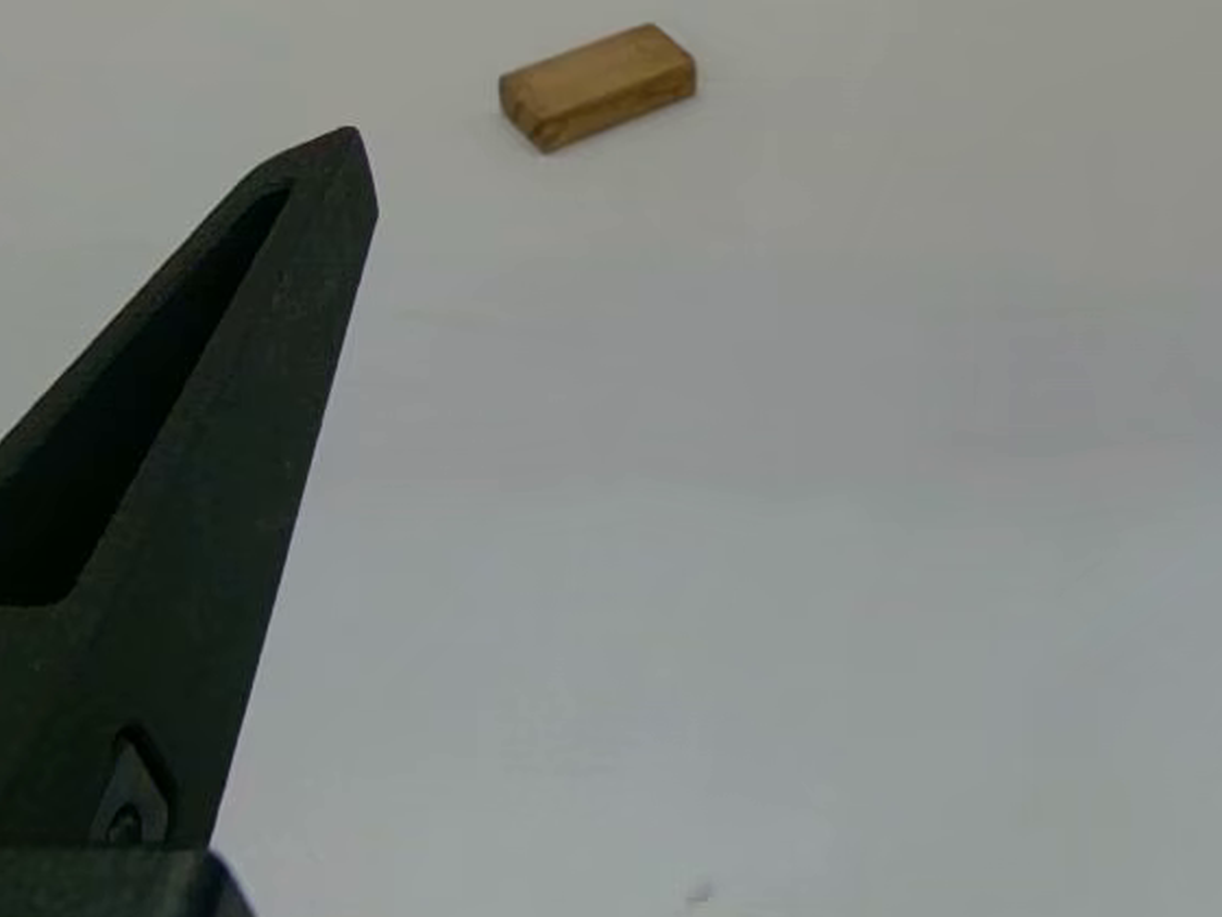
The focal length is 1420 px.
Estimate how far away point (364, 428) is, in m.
0.404
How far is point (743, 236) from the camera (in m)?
0.460
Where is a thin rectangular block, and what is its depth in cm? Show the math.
Location: (589, 90)
Opposite edges: (510, 119), (688, 54)
Apparent size = √((688 - 510)² + (119 - 54)²) = 189 px
Real size ≈ 6.7 cm
Depth = focal length · real size / apparent size = 1420 · 6.7 / 189 = 50.3 cm
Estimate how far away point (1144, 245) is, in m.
0.457
